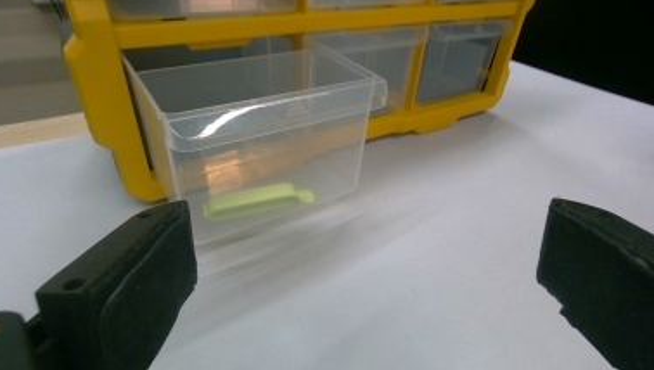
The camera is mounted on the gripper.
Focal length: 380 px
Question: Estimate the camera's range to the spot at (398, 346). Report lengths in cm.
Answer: about 19.2 centimeters

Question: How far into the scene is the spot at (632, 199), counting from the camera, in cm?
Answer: about 31.3 centimeters

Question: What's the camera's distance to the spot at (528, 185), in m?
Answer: about 0.319 meters

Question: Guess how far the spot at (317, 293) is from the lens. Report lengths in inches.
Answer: about 8.5 inches

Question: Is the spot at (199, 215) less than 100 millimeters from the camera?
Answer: no

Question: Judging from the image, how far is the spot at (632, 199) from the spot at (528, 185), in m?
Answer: about 0.087 meters

